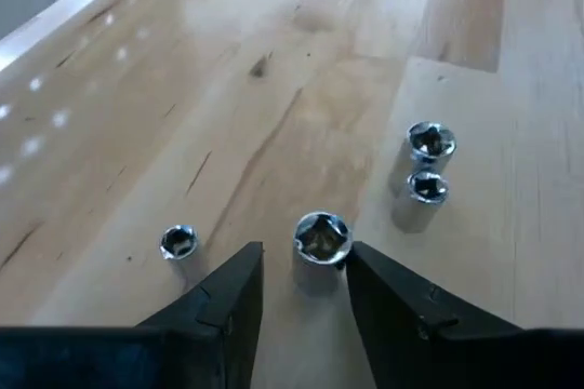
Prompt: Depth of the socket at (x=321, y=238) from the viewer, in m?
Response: About 0.101 m.

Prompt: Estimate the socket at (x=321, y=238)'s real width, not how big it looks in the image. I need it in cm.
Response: Approximately 1.5 cm.

